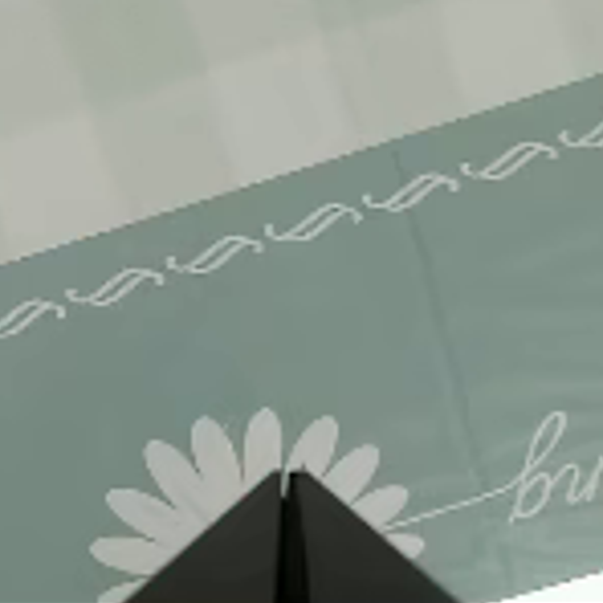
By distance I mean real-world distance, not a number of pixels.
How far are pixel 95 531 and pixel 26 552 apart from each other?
2.7cm

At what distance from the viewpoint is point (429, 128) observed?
349 mm

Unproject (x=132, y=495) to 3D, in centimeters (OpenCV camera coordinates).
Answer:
(-6.6, 7.5, 35.9)

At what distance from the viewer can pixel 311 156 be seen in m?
0.345

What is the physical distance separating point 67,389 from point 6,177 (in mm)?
81

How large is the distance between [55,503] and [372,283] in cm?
14.8

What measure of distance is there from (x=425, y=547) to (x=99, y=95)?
0.218m

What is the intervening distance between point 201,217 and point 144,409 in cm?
7.6

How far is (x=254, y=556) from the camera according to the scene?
0.148 m

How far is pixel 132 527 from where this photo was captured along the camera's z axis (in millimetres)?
361

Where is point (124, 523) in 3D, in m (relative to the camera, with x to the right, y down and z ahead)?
(-0.069, 0.086, 0.360)

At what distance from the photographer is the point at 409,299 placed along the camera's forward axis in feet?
1.182

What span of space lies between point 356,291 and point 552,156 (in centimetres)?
9.0

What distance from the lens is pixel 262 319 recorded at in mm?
354

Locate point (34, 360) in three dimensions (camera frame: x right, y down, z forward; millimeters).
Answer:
(-99, 22, 345)

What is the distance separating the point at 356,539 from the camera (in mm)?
155

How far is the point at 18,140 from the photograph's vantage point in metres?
0.329

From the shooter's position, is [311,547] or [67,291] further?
[67,291]

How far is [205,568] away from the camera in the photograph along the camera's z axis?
14.2 centimetres

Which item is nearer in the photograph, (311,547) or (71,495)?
(311,547)

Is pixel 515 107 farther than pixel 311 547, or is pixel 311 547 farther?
pixel 515 107
